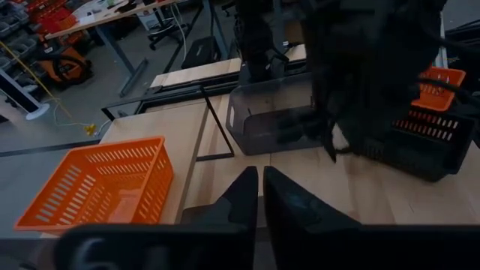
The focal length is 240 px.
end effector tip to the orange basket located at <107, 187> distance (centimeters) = 32
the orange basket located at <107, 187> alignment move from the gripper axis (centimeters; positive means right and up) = (-20, -13)
